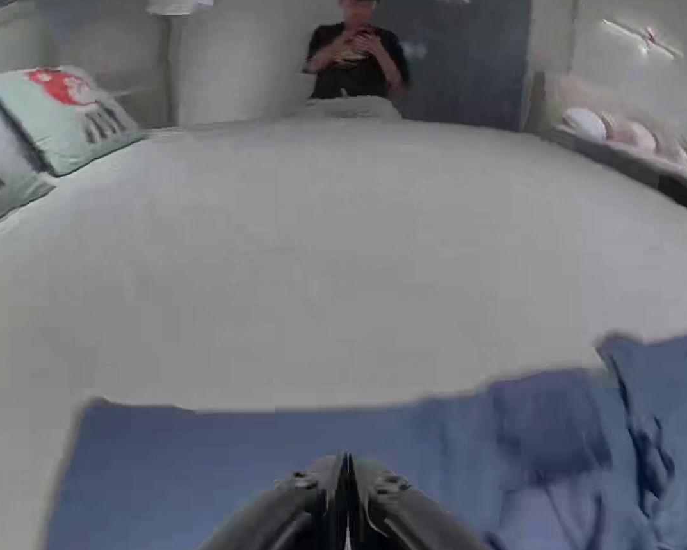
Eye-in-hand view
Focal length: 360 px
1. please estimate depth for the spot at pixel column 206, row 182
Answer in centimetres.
51.8 centimetres, roughly.
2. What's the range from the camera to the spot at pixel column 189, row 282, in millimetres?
Its depth is about 277 millimetres.
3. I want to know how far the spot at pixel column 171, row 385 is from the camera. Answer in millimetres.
Somewhere near 185 millimetres.
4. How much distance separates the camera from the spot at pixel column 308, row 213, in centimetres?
Approximately 40.0 centimetres.
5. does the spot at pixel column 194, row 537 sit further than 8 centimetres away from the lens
Yep.
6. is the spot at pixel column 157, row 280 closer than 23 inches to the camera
Yep.
